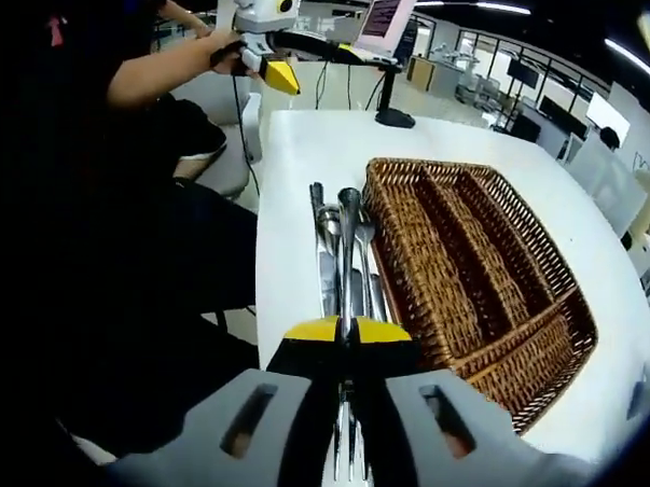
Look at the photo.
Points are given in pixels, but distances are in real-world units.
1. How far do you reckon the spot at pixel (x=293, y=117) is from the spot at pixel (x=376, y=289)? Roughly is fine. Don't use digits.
seventeen inches
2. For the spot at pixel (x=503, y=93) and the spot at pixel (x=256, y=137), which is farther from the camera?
the spot at pixel (x=503, y=93)
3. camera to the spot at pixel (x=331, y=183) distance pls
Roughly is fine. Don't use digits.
thirteen inches
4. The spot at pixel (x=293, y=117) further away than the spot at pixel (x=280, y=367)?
yes
